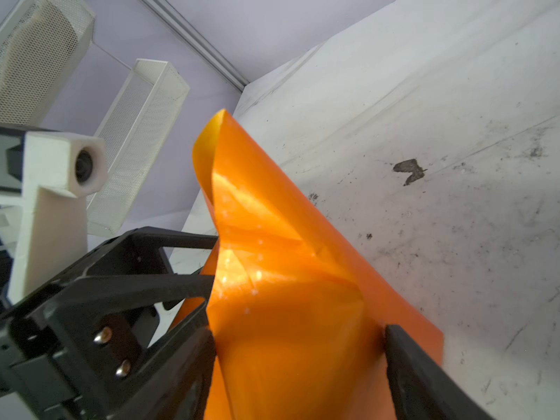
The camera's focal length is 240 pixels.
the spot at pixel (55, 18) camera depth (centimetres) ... 37.4
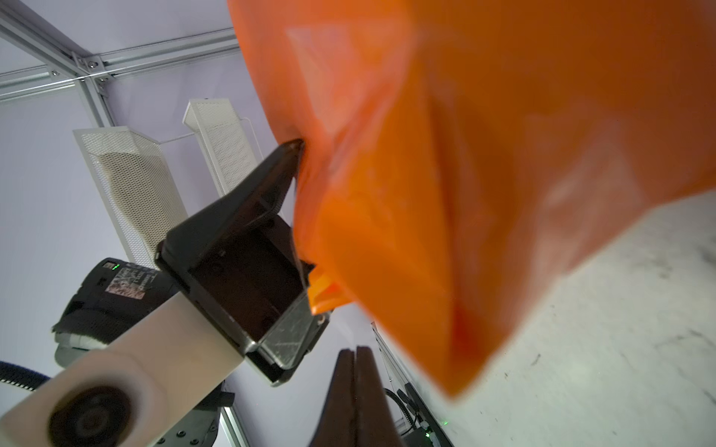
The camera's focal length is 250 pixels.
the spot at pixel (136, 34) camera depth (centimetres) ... 48.2
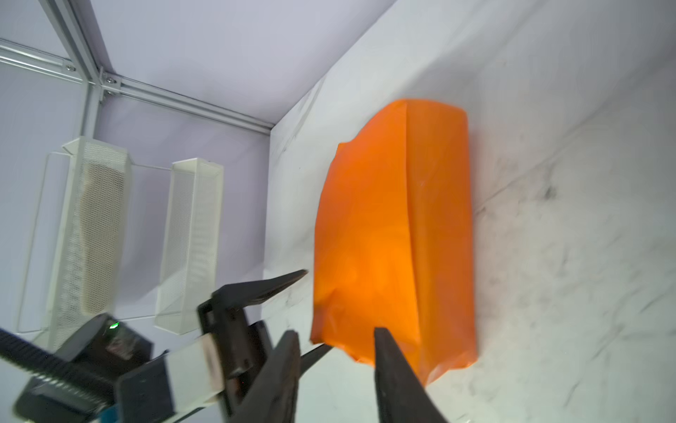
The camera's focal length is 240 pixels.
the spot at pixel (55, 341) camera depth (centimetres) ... 36.8
